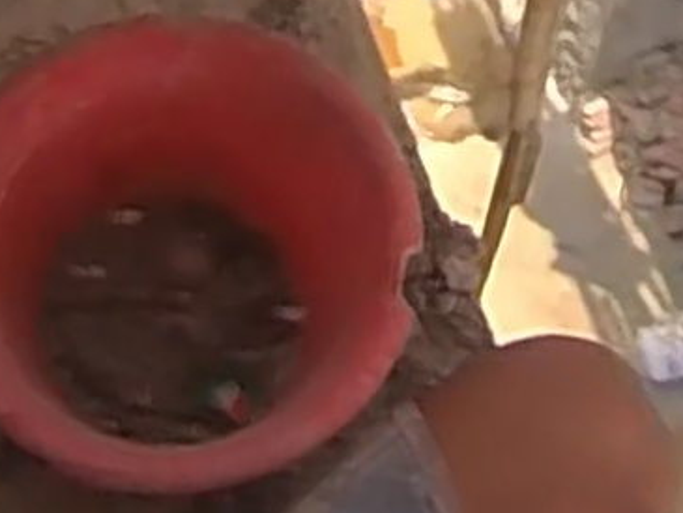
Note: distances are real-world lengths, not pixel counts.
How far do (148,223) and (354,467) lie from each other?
0.25 metres

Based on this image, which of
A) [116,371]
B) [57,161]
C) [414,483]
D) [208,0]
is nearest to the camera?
[414,483]

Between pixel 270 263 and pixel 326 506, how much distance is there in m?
0.23

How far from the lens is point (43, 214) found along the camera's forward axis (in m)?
0.83

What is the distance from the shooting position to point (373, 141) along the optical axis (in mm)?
775

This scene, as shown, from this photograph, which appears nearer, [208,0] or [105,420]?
[105,420]

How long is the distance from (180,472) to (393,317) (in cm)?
13.6

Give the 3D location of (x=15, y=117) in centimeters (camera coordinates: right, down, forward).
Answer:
(-18.0, -7.7, 78.5)

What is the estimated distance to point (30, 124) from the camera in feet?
2.59

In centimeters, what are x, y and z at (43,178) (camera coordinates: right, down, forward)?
(-17.0, -4.4, 81.3)

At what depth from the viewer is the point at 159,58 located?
31.32 inches

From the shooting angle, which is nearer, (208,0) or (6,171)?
(6,171)

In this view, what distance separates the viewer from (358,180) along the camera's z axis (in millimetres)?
787

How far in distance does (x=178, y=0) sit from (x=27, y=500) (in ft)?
1.18

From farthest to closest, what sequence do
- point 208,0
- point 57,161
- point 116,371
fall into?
point 208,0 → point 116,371 → point 57,161

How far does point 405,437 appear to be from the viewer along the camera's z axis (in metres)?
0.76

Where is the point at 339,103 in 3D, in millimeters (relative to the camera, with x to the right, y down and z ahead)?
(-1, -82, 778)

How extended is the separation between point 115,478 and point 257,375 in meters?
0.17

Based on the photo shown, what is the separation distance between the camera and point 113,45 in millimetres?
785

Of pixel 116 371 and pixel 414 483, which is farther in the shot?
pixel 116 371

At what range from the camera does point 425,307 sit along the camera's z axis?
938mm

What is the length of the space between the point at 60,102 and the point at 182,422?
221mm

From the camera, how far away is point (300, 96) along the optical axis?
31.69 inches
